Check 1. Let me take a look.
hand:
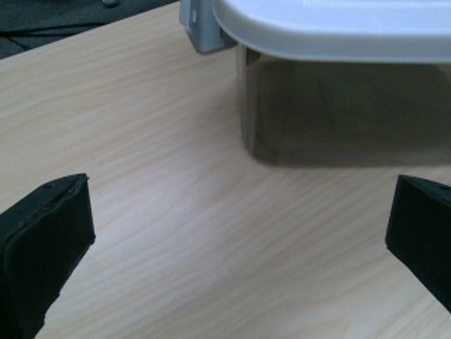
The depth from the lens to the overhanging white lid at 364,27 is 5 in.
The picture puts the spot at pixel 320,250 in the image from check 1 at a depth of 8 in.
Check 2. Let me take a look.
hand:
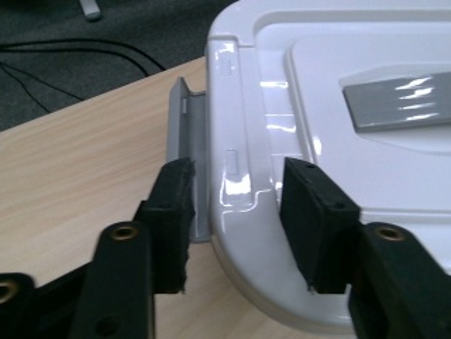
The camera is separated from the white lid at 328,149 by 7 in.
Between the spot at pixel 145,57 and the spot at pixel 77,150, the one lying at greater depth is the spot at pixel 145,57.
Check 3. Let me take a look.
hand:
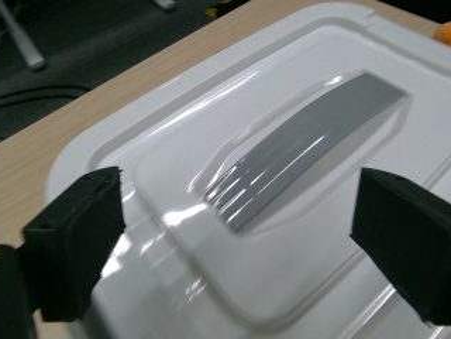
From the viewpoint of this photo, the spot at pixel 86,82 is 54 in away.
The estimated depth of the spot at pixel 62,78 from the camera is 55 in.
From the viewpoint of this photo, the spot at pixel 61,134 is 13 in away.
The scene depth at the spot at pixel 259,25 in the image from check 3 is 18 in.
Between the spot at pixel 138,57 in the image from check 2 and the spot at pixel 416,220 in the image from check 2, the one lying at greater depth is the spot at pixel 138,57 in the image from check 2.
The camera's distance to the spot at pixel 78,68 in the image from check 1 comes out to 12 in.
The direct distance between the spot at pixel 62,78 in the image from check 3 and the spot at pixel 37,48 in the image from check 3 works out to 13 in.
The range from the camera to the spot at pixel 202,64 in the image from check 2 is 13 in.
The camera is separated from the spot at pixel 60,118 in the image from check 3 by 14 in.
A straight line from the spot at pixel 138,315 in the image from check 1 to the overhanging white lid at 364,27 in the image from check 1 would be 8 in long.
